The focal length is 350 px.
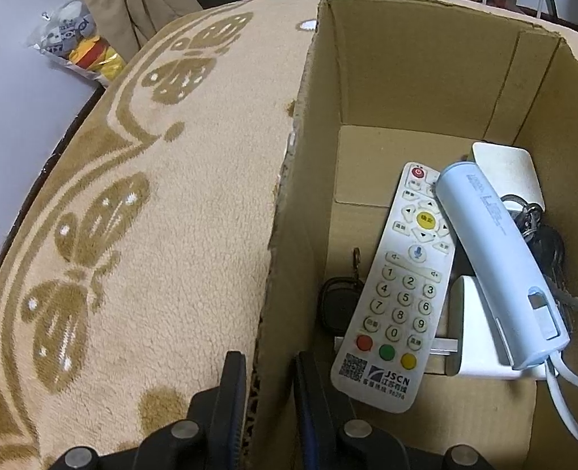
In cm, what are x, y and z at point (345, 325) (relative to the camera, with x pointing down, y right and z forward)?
(4.6, 2.9, 17.2)

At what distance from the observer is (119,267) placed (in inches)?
9.42

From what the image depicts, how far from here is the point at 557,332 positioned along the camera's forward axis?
11.3 centimetres

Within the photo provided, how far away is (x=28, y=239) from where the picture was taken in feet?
0.967

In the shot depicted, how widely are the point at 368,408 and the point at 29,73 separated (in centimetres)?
121.9

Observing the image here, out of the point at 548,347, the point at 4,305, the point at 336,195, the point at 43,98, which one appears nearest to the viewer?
the point at 548,347

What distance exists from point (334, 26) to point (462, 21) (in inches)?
2.82

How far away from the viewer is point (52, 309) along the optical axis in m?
0.242

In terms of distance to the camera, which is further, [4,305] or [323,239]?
[4,305]

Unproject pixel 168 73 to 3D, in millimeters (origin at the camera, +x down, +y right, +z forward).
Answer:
(-196, -140, 368)

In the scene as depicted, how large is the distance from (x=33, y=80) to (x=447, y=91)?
3.827 ft

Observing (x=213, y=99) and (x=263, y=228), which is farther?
(x=213, y=99)

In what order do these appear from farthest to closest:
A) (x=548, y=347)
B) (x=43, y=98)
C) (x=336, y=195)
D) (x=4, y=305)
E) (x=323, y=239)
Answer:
(x=43, y=98) → (x=4, y=305) → (x=336, y=195) → (x=323, y=239) → (x=548, y=347)

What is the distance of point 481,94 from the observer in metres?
0.190

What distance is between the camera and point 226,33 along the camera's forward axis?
0.383m

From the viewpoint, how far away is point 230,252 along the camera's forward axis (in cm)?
22.2

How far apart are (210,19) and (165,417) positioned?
49.2 centimetres

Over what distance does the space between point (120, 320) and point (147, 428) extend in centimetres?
7.8

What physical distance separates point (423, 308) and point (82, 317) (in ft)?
0.771

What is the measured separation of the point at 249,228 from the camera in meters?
0.226

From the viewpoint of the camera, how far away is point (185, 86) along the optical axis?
33.9cm

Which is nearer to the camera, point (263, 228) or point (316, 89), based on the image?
point (316, 89)

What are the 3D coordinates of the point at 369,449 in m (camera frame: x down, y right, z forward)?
(0.046, 0.018, 0.065)
